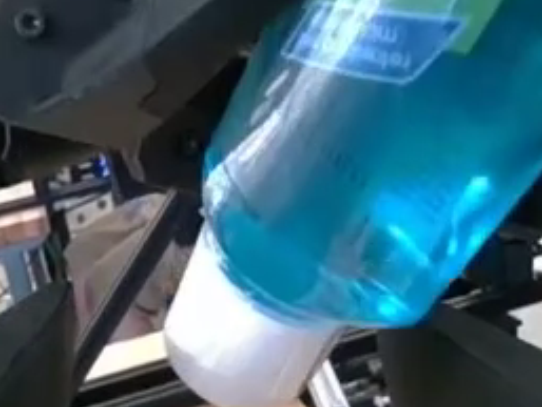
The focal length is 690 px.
- estimated depth of the spot at [458, 197]: 7.4 centimeters.
- estimated depth of the spot at [452, 129]: 7.1 centimeters.
- the spot at [51, 296] observed depth: 9.7 centimeters.
